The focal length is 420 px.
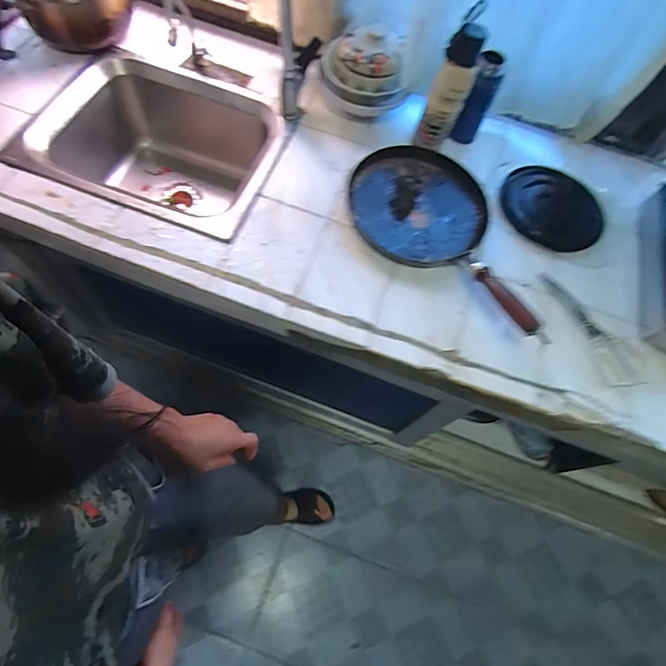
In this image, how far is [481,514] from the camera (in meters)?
1.281

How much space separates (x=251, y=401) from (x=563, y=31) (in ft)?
3.792

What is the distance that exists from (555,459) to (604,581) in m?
0.351

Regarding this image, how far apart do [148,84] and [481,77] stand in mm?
704

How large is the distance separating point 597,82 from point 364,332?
0.697m

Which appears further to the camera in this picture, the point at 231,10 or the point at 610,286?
the point at 231,10

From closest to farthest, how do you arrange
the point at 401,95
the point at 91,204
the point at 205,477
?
the point at 205,477 < the point at 91,204 < the point at 401,95

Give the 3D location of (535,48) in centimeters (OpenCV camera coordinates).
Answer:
(39.9, -56.0, 82.3)

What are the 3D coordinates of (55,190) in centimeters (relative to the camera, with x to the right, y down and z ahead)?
(-51.7, -26.5, 76.4)

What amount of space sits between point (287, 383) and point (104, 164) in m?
0.753

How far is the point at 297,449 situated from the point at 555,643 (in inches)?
33.80

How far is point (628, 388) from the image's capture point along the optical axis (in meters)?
0.736

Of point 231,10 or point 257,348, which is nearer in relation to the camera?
point 231,10

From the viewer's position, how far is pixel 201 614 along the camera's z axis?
1134 millimetres

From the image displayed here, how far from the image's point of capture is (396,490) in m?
1.299

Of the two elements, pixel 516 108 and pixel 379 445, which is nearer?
pixel 516 108

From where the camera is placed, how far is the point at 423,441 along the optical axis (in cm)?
126.1

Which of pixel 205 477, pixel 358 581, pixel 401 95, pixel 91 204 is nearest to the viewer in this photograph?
pixel 205 477

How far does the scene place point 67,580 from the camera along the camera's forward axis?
27.5 cm

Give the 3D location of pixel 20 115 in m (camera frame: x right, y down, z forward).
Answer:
(-0.633, -0.442, 0.824)

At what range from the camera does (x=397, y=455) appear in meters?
1.305

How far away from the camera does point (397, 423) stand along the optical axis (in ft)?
3.964

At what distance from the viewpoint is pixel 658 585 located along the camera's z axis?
4.038 ft
